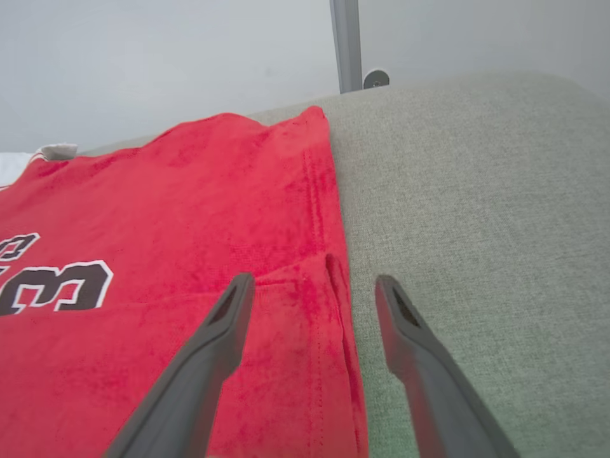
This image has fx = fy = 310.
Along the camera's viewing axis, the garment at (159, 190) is 24 centimetres out.
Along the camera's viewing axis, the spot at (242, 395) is 13 centimetres out.
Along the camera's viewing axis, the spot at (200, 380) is 7 centimetres out.
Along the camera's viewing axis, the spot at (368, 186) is 21 centimetres out.
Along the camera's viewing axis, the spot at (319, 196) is 19 centimetres out.
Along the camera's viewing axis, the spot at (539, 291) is 15 centimetres out.
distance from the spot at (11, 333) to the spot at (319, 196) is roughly 19 centimetres
